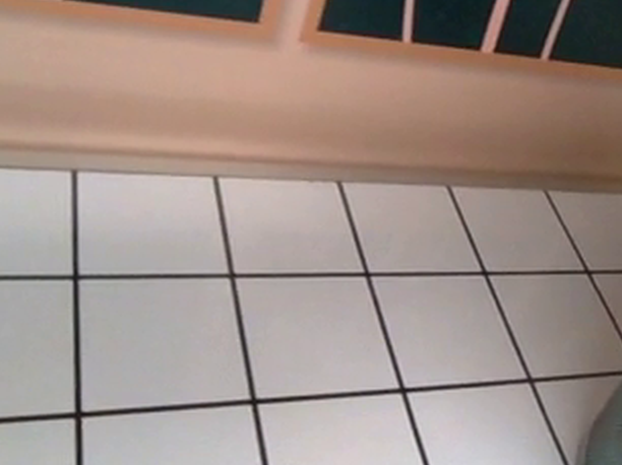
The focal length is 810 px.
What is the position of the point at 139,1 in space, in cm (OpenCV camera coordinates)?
(-11.3, -15.5, 55.8)

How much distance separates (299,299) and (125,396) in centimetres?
13.7

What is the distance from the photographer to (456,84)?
662mm

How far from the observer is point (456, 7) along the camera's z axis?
1.983 ft

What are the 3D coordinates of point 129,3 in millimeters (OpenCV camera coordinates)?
(-120, -154, 559)

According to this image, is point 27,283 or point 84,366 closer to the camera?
point 84,366

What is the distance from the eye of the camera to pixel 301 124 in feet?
2.17

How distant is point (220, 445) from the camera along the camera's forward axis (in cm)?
47.8

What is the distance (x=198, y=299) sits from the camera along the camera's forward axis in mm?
547

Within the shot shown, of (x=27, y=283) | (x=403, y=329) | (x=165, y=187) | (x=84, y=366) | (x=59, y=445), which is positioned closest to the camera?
(x=59, y=445)

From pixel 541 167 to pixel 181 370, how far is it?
41.6 centimetres

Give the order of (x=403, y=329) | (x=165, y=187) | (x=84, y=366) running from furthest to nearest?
(x=165, y=187) → (x=403, y=329) → (x=84, y=366)

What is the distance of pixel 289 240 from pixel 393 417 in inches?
6.21

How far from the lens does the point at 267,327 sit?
54.4 cm

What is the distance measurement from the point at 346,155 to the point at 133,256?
21.4cm

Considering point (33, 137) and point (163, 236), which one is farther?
point (33, 137)

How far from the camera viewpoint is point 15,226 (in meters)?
0.56

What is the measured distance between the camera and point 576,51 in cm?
65.8

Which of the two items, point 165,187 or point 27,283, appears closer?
point 27,283

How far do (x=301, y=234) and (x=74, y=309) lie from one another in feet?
0.56

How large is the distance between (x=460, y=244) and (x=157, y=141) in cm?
25.1

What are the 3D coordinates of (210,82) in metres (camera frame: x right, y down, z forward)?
(-0.073, -0.113, 0.617)

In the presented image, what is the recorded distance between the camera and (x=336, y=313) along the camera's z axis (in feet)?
1.85
